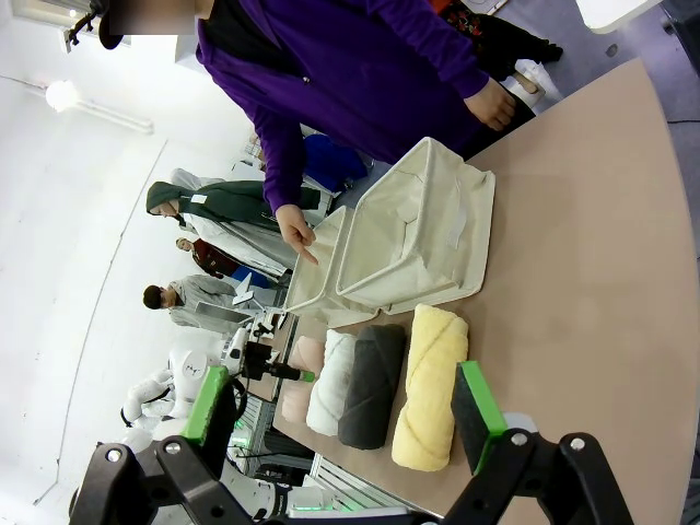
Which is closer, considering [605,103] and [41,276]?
[605,103]

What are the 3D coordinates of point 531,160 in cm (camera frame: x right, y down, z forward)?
(27.4, -16.9, 54.7)

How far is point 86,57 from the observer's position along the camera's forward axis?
3510mm

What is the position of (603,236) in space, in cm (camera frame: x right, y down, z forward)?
(28.7, -3.9, 38.8)

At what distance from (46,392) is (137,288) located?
200.3 centimetres

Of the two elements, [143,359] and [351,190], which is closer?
[351,190]

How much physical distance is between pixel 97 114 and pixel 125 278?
2.492 m

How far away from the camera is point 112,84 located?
3993mm

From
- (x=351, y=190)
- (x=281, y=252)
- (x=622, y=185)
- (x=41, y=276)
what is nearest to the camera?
(x=622, y=185)

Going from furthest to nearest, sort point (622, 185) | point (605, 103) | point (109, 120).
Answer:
point (109, 120), point (605, 103), point (622, 185)

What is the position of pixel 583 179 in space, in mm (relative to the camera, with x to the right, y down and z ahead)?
(297, -117, 438)

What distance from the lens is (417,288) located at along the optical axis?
0.593 metres

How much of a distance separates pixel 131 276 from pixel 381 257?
17.484 ft

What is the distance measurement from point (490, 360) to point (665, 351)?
0.242 meters

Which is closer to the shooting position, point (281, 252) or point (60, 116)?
point (281, 252)

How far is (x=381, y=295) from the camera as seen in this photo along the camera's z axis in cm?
67.8

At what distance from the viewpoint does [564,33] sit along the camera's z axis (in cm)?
155.8

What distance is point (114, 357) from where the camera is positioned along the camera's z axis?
15.043 feet

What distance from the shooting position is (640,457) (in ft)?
0.847

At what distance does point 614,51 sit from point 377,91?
136.7cm

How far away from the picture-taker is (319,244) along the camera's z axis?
1.060m

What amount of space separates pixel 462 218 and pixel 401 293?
0.513 ft

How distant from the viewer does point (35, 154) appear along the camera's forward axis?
170.26 inches
